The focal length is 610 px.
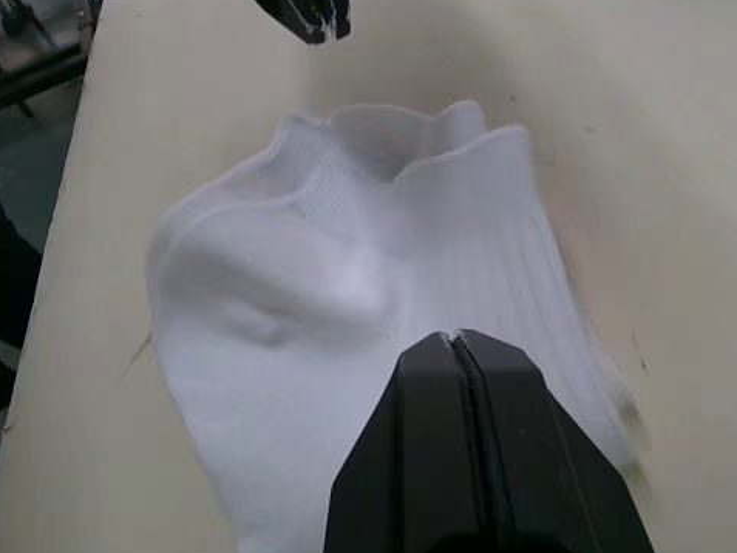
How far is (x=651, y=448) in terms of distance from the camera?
4.72 inches

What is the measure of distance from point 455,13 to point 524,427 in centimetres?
19.9

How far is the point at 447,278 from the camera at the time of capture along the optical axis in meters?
0.141

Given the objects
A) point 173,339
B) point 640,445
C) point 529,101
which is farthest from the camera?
point 529,101

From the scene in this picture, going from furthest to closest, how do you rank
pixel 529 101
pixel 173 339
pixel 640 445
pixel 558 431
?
pixel 529 101
pixel 173 339
pixel 640 445
pixel 558 431

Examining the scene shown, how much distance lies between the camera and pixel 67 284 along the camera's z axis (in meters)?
0.199

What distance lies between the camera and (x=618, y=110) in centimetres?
17.6

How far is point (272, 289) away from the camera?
5.54 inches

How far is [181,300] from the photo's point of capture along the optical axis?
148mm

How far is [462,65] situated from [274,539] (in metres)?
0.163

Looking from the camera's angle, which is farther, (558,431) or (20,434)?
(20,434)

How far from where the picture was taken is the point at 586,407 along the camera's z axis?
12.1cm

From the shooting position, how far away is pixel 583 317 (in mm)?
140

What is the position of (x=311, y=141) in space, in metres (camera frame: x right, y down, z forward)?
(-0.016, -0.037, 0.171)

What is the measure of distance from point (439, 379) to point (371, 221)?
0.086 meters

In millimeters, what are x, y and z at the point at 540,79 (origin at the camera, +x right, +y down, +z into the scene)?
(56, -64, 194)

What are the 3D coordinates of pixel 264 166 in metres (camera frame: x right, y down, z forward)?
(-0.029, -0.031, 0.172)

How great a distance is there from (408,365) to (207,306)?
8.0 centimetres

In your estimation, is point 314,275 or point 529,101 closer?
point 314,275

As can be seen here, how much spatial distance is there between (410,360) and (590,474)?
26 mm

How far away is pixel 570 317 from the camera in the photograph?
128 mm

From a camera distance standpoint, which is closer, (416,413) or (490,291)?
(416,413)

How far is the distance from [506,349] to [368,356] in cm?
5.4
